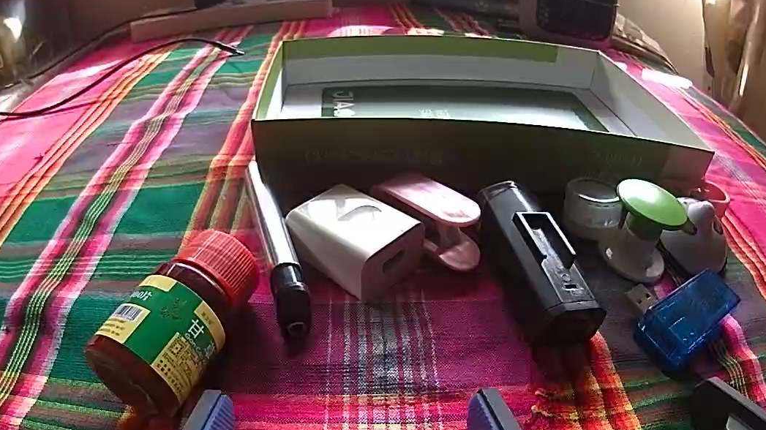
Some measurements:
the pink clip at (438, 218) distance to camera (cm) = 15.1
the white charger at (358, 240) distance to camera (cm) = 14.7
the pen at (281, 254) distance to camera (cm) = 14.1
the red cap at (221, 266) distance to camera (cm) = 13.2
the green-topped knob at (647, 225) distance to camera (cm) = 14.9
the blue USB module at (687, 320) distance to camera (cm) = 12.9
